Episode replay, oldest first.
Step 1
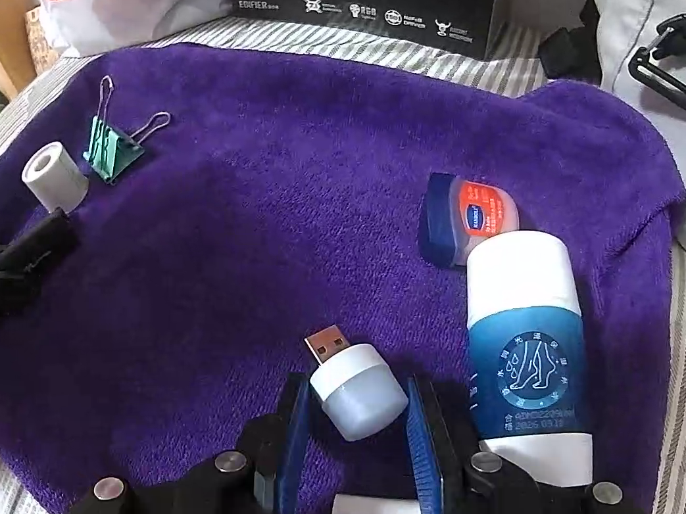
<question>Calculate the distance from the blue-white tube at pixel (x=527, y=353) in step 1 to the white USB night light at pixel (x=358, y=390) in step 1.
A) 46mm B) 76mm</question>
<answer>A</answer>
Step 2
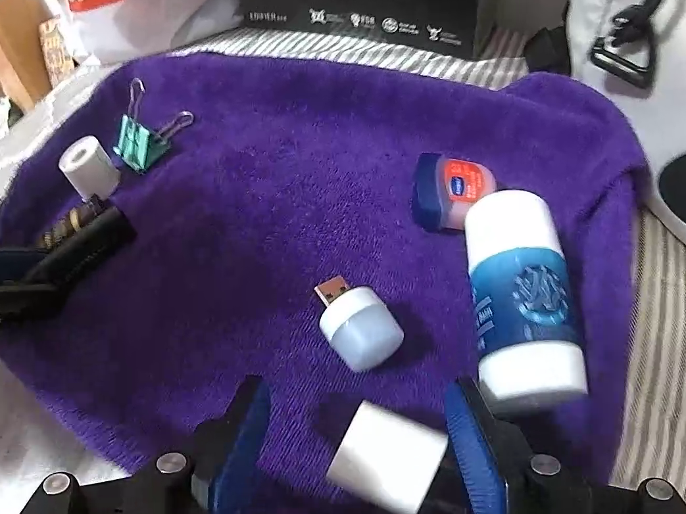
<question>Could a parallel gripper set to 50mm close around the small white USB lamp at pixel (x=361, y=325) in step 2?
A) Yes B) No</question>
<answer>A</answer>
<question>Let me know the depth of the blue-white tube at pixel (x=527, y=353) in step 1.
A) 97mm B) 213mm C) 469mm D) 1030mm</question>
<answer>A</answer>
